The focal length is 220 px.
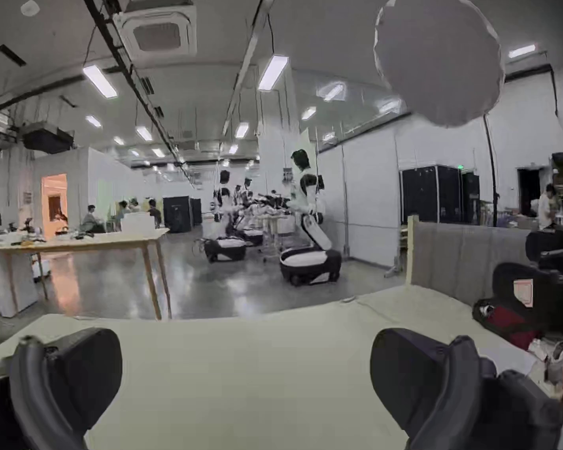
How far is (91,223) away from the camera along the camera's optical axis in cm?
441.6

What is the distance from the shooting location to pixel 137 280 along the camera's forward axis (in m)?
2.712

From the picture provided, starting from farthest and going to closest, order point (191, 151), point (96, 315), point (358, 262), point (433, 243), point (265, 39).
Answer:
1. point (191, 151)
2. point (265, 39)
3. point (358, 262)
4. point (96, 315)
5. point (433, 243)

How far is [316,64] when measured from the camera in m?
5.741

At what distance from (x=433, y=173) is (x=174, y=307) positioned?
173.09 inches

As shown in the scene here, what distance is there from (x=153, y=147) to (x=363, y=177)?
286.94 inches

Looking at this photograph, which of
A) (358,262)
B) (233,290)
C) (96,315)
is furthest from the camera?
(358,262)

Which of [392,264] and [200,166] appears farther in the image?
[200,166]

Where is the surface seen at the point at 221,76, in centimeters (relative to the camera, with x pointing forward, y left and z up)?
(578.5, 169.6, 462.3)

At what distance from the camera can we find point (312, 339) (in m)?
0.736

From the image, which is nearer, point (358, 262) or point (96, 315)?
point (96, 315)

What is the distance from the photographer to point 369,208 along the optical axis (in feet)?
9.802

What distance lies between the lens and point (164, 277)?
2.031 metres

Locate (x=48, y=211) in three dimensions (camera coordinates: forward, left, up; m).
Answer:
(4.204, 6.950, 0.390)

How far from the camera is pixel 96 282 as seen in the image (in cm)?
244.5

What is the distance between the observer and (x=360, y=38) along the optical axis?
4299 mm

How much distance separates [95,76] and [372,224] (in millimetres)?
5047

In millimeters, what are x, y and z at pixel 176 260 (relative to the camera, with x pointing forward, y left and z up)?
(3765, 1911, -666)

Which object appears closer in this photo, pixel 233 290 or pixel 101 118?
pixel 233 290

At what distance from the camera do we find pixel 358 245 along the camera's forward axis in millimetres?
3255

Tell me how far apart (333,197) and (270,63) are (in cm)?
261.2

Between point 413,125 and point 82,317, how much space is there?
8398 millimetres

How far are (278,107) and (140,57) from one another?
412.9cm
